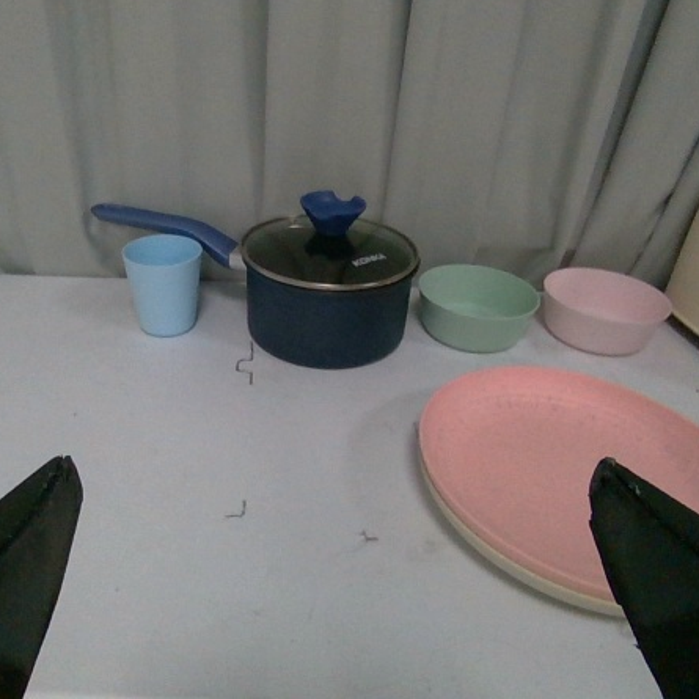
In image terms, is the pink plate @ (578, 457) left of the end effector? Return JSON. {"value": false}
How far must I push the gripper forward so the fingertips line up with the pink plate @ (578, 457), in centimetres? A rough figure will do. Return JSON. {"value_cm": 29}
